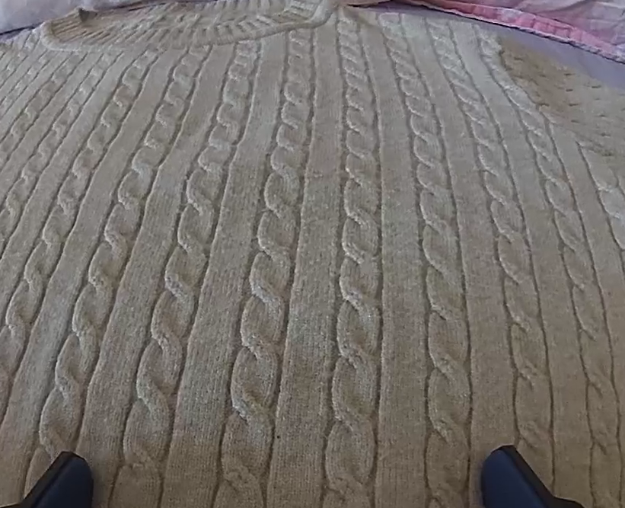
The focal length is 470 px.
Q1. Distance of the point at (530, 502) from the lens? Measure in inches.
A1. 3.2 inches.

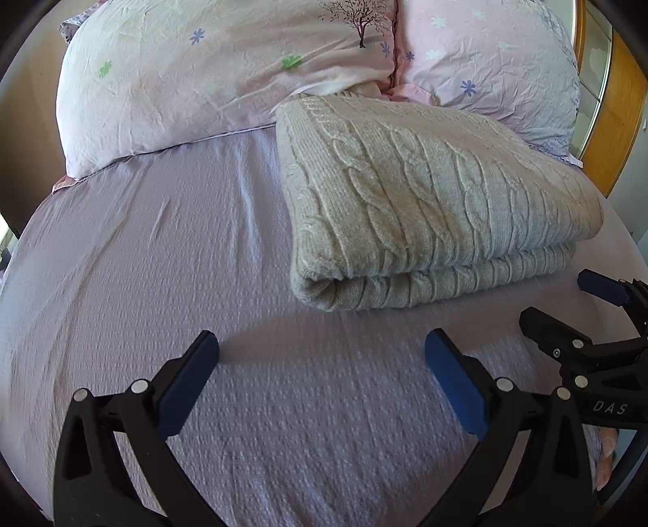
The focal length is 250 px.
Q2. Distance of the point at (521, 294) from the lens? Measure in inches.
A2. 4.9 inches.

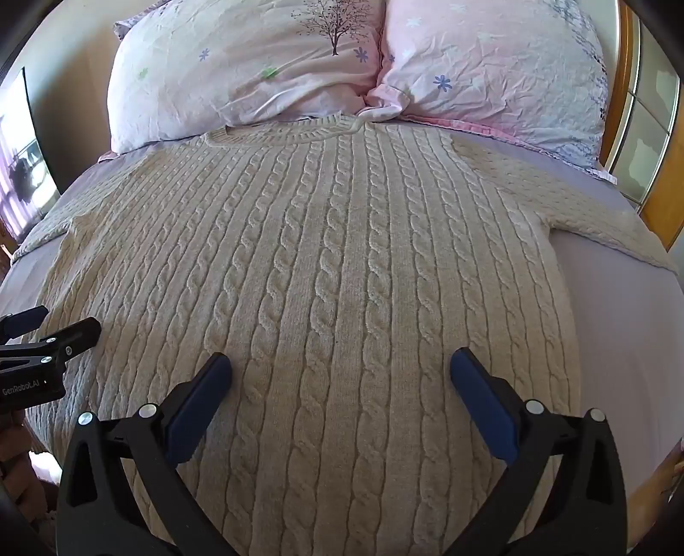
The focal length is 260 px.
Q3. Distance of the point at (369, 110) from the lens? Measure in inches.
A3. 10.9 inches.

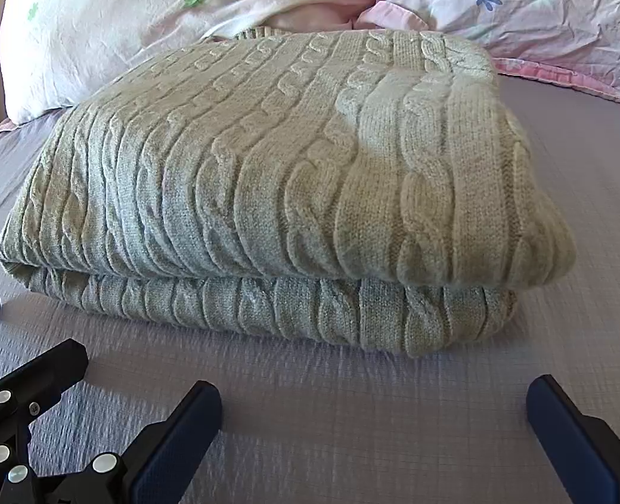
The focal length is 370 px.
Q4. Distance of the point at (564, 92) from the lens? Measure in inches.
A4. 8.6 inches.

